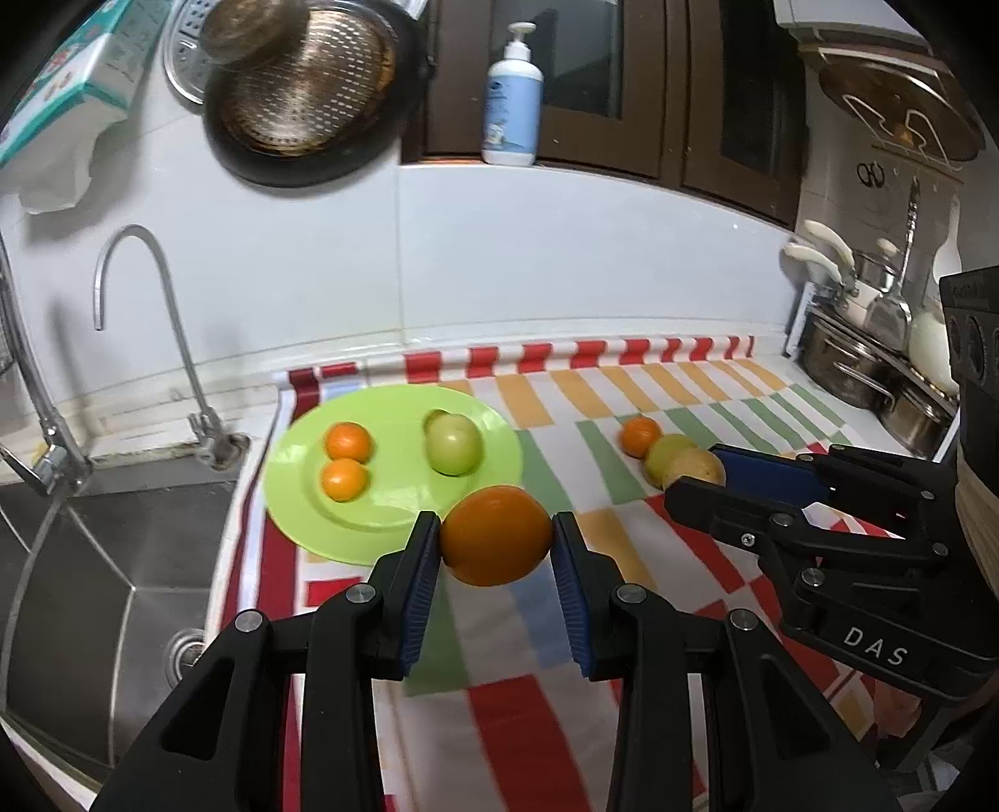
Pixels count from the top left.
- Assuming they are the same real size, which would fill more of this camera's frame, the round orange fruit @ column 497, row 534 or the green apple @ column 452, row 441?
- The round orange fruit.
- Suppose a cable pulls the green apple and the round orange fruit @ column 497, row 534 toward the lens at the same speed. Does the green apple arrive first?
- No.
